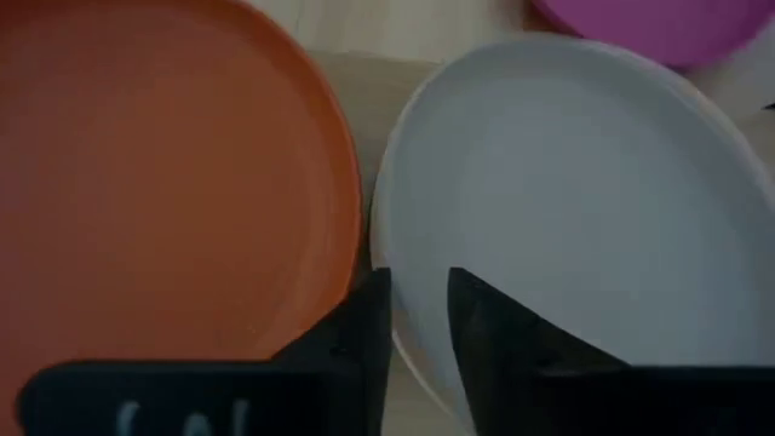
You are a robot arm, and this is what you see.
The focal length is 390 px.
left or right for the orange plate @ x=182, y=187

Left

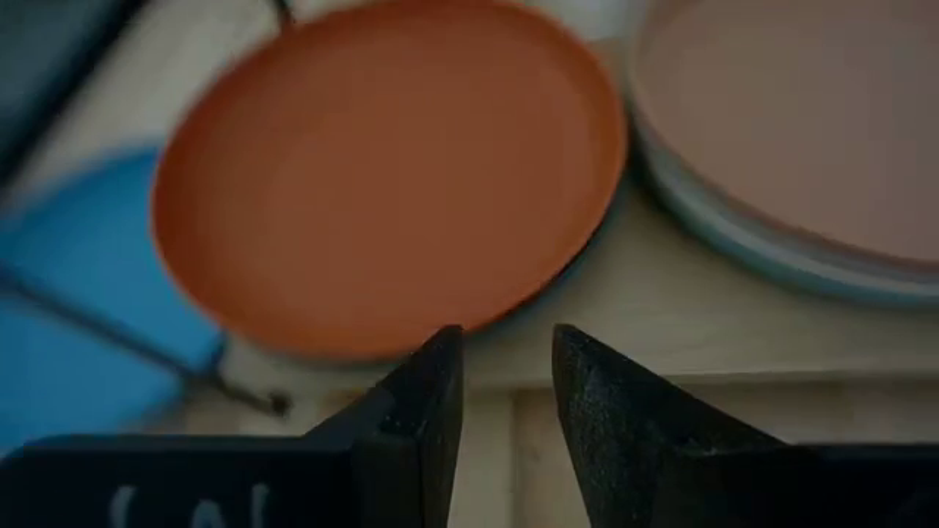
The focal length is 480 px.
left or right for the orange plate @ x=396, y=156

Left

